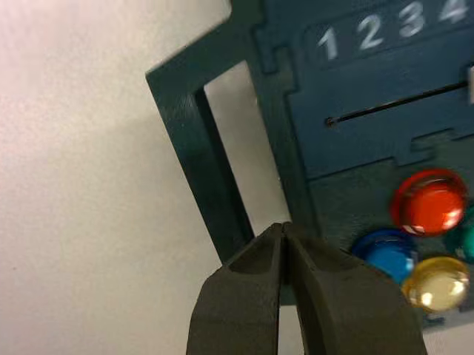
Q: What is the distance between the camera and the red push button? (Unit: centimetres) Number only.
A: 13.2
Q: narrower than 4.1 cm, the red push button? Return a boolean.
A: true
